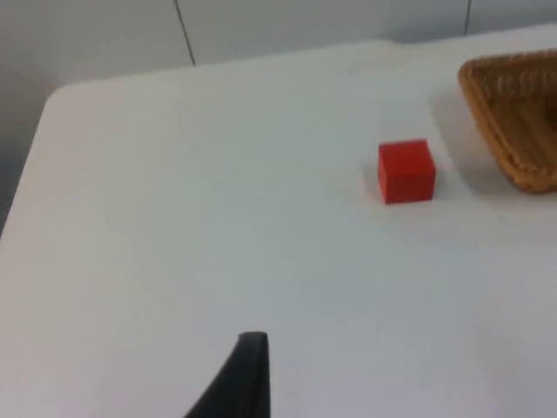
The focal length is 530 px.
Between the point at [495, 225] and the point at [425, 14], the one that lies farther from the camera is the point at [425, 14].
The depth of the point at [110, 45] is 75.6 centimetres.
The point at [156, 317] and the point at [132, 179] differ in depth, and the closer of them is the point at [156, 317].
